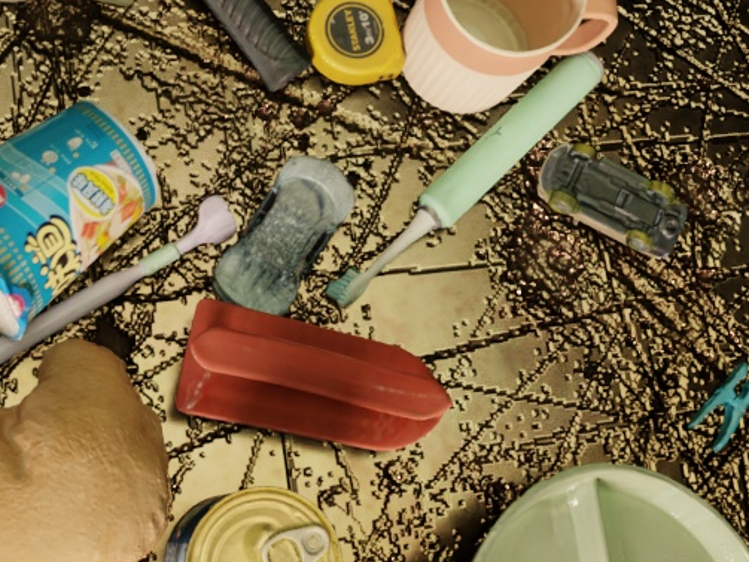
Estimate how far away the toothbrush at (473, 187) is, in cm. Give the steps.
Edge pixels: (338, 306), (595, 56)
Real size across the view ≈ 21.2 cm
Apparent size = √((595 − 338)² + (306 − 56)²) = 359 px
Focal length ≈ 1370 px
Depth = focal length × real size ÷ apparent size = 1370 × 21.2 ÷ 359 = 80.9 cm
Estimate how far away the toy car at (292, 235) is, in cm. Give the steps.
Edge pixels: (330, 162), (239, 305)
Real size across the view ≈ 9.6 cm
Apparent size = √((330 − 239)² + (305 − 162)²) = 169 px
Depth = focal length × real size ÷ apparent size = 1370 × 9.6 ÷ 169 = 77.8 cm
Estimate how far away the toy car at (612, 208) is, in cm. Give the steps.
Edge pixels: (543, 162), (682, 232)
Real size across the view ≈ 9.2 cm
Apparent size = √((682 − 543)² + (232 − 162)²) = 156 px
Depth = focal length × real size ÷ apparent size = 1370 × 9.2 ÷ 156 = 80.8 cm
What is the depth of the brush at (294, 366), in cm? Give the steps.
Edge pixels: (184, 352), (441, 417)
Real size across the view ≈ 14.4 cm
Apparent size = √((441 − 184)² + (417 − 352)²) = 265 px
Depth = focal length × real size ÷ apparent size = 1370 × 14.4 ÷ 265 = 74.4 cm
